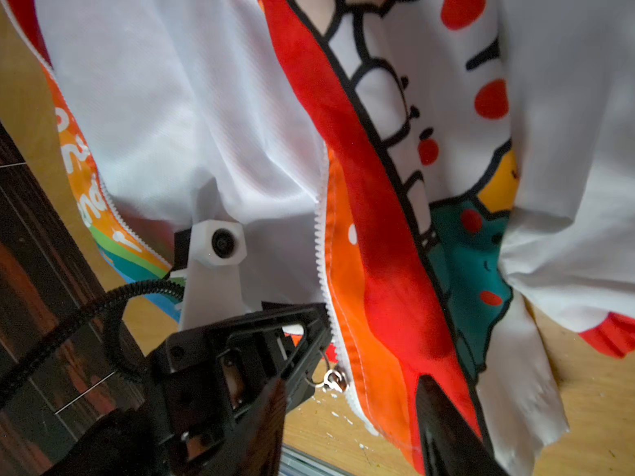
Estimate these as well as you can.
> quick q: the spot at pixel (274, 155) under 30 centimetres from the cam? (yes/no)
yes
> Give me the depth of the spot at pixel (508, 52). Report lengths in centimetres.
about 10.1 centimetres
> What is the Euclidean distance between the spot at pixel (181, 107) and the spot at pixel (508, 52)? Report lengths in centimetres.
about 21.5 centimetres
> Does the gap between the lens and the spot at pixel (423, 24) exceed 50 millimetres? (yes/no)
yes
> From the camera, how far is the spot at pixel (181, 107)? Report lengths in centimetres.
about 21.9 centimetres
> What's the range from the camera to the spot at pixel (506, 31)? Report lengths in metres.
about 0.099 metres
